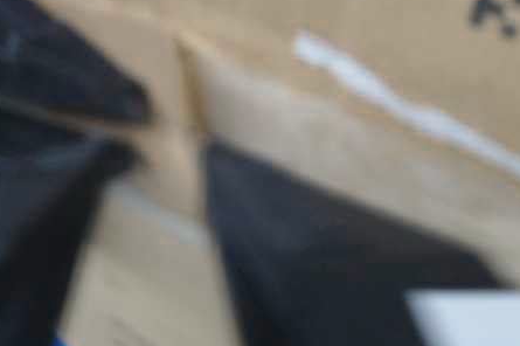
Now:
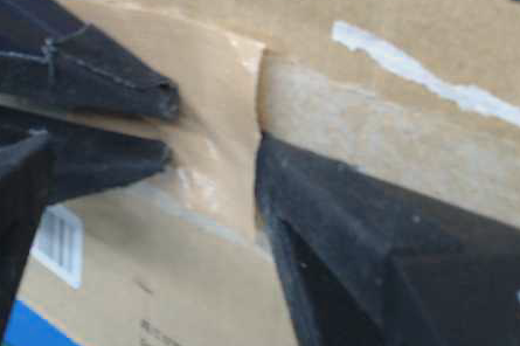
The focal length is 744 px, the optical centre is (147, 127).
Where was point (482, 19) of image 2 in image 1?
[440, 41]
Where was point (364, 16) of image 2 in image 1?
[327, 30]
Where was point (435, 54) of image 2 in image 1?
[395, 72]
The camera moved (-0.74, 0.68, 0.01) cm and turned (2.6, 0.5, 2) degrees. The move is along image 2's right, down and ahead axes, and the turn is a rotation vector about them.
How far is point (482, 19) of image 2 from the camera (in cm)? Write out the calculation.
Same point in image 1: (440, 41)
Lens distortion: small
Corrected for the turn = (440, 41) rotated by (-2.6, -0.5, -2) degrees = (429, 65)
Shift in x = 429 - 482 = -53 px
Pixels from centre = 429 - 147 = 282 px
Depth = (focal length * move right - pixels from centre * move ahead) / shift = (744 * (-0.74) - 282 * 0.01) / (-53) = (-550.56 - 2.82) / (-53) = -553.38 / (-53) = 10.4 cm
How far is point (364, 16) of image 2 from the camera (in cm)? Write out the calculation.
Same point in image 1: (327, 30)
Lens distortion: small
Corrected for the turn = (327, 30) rotated by (-2.6, -0.5, -2) degrees = (316, 58)
Shift in x = 316 - 364 = -48 px
Pixels from centre = 316 - 147 = 169 px
Depth = (focal length * move right - pixels from centre * move ahead) / shift = (744 * (-0.74) - 169 * 0.01) / (-48) = (-550.56 - 1.69) / (-48) = -552.25 / (-48) = 11.5 cm
